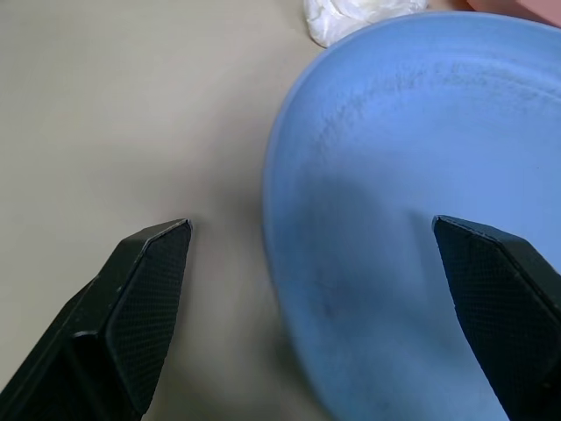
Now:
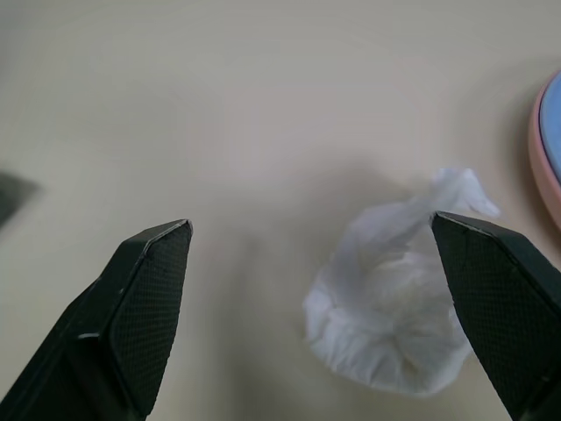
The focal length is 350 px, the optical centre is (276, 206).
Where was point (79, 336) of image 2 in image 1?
on the gripper
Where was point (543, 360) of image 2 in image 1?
on the gripper
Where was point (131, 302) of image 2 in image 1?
on the gripper
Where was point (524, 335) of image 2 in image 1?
on the gripper
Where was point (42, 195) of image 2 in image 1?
out of view
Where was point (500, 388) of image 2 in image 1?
on the gripper
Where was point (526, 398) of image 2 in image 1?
on the gripper
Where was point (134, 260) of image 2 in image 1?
on the gripper
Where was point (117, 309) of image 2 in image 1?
on the gripper
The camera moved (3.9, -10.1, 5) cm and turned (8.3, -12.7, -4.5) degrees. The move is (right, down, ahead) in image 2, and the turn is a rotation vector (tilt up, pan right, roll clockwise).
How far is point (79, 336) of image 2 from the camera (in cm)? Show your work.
In image 1: it moves with the camera, so can't triangulate
Estimated depth ≈ 5.4 cm
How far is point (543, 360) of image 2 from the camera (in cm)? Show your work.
In image 1: it moves with the camera, so can't triangulate
Estimated depth ≈ 5.9 cm
